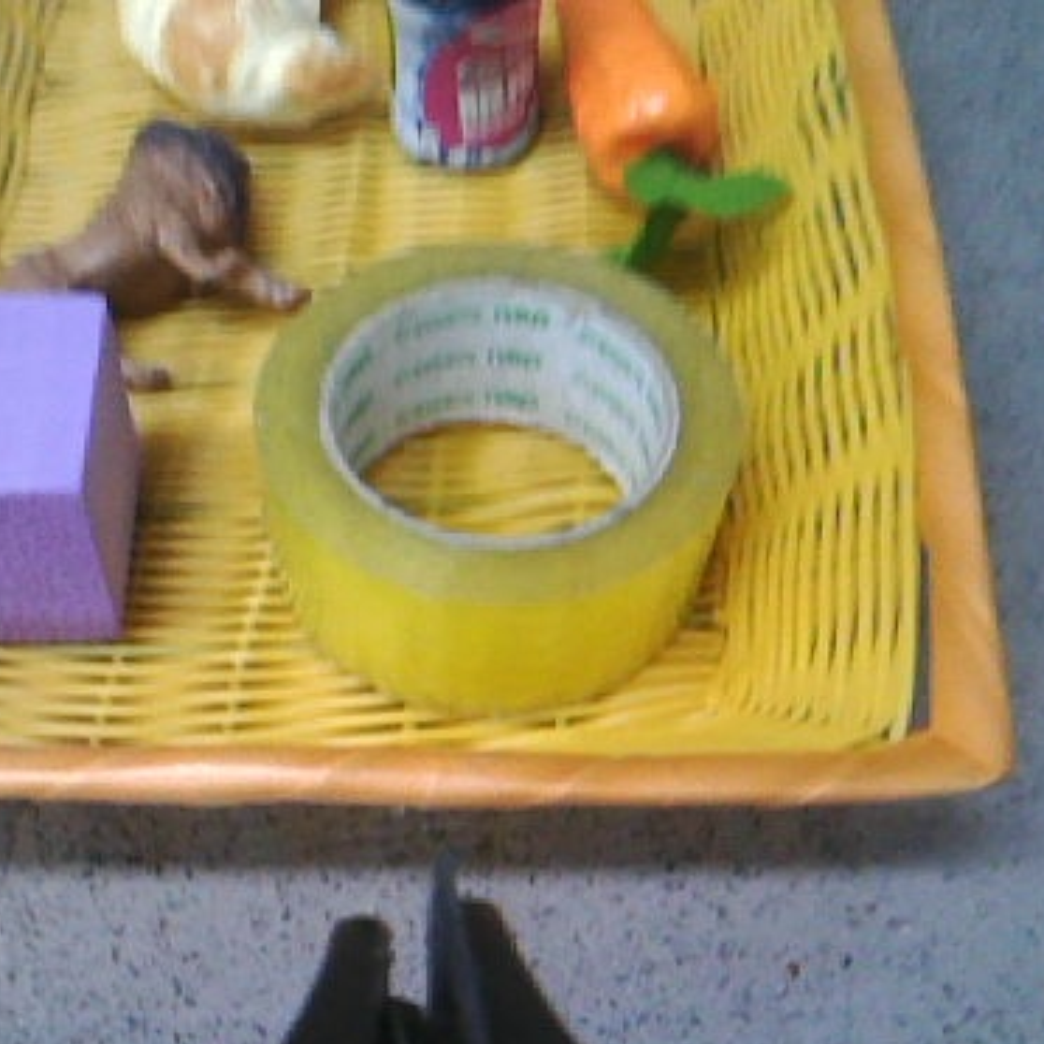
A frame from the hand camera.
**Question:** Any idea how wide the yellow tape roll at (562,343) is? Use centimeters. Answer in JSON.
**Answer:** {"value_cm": 10.2}

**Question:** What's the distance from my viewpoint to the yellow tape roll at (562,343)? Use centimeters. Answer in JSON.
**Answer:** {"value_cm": 34.3}

